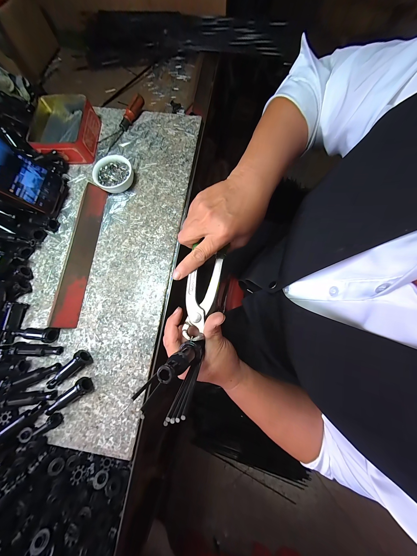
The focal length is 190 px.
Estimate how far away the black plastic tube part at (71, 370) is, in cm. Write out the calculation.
Edge pixels: (46, 384), (91, 354)
Actual span ≈ 8.1 cm
Apparent span = sqrt((91 - 46)^2 + (384 - 354)^2) = 54 px
Distance from the camera = focal length * actual span / apparent span = 190 * 8.1 / 54 = 28.5 cm
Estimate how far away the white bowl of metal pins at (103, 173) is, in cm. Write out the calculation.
Edge pixels: (91, 174), (133, 174)
Actual span ≈ 8.1 cm
Apparent span = 133 - 91 = 42 px
Distance from the camera = focal length * actual span / apparent span = 190 * 8.1 / 42 = 36.6 cm
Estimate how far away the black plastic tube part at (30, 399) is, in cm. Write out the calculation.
Edge pixels: (3, 402), (57, 396)
Actual span ≈ 7.9 cm
Apparent span = sqrt((57 - 3)^2 + (402 - 396)^2) = 54 px
Distance from the camera = focal length * actual span / apparent span = 190 * 7.9 / 54 = 27.8 cm
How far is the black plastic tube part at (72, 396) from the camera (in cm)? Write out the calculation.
Edge pixels: (45, 413), (94, 385)
Actual span ≈ 8.1 cm
Apparent span = sqrt((94 - 45)^2 + (413 - 385)^2) = 56 px
Distance from the camera = focal length * actual span / apparent span = 190 * 8.1 / 56 = 27.5 cm
